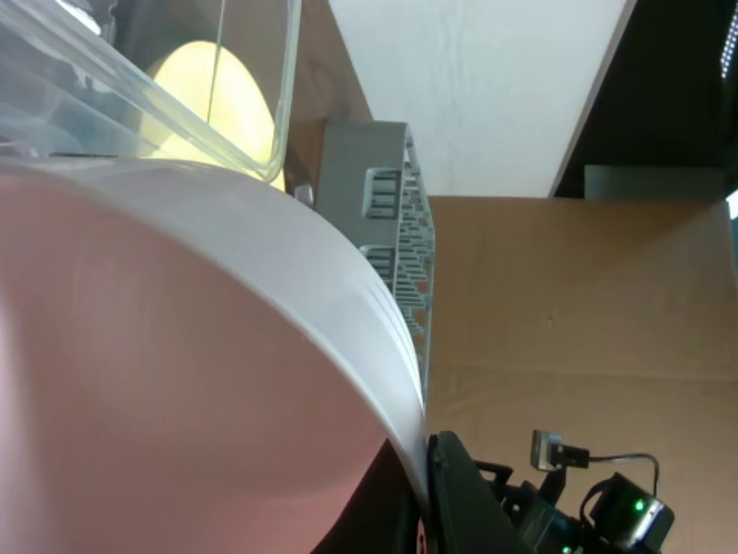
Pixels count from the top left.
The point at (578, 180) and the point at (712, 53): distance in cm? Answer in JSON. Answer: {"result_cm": 43.8}
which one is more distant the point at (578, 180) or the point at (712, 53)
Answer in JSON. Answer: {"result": "point at (578, 180)"}
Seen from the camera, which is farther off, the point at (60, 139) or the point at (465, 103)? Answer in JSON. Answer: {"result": "point at (465, 103)"}
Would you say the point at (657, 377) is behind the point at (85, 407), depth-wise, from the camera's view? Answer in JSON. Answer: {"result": true}
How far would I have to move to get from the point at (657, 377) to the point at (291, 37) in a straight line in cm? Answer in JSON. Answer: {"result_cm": 108.1}
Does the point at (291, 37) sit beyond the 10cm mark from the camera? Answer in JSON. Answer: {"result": true}
